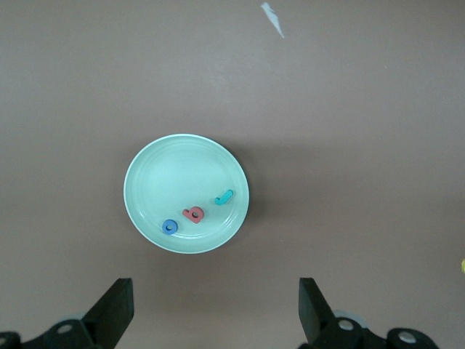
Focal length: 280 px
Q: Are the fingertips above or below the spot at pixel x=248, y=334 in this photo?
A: The fingertips appear above the spot at pixel x=248, y=334 in the photo.
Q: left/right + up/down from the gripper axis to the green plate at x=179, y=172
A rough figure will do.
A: Go 8 centimeters to the left and 4 centimeters up.
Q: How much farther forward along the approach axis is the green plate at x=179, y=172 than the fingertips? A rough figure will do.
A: 30 centimeters along the approach axis.
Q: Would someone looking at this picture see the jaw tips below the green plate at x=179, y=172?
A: Yes.
